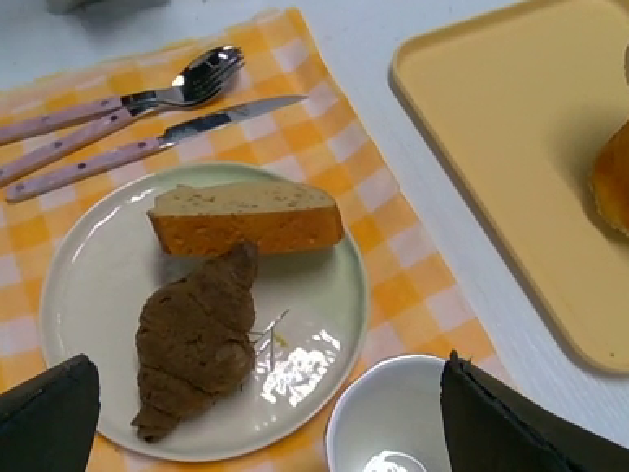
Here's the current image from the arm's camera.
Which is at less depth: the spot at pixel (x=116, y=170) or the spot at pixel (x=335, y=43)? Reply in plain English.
The spot at pixel (x=116, y=170) is closest.
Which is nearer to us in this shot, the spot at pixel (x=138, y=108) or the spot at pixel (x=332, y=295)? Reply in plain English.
the spot at pixel (x=332, y=295)
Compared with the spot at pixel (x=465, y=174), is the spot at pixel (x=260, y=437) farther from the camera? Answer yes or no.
no
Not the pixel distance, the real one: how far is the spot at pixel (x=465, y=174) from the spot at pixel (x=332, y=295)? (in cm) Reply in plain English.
Best guess: 13.6 cm.
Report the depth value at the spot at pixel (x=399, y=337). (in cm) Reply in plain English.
39.9 cm from the camera.
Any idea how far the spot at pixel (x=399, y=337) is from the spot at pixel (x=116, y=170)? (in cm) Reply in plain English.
Roughly 24.0 cm.
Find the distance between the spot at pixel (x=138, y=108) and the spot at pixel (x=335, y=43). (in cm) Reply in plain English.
It comes to 17.1 cm.
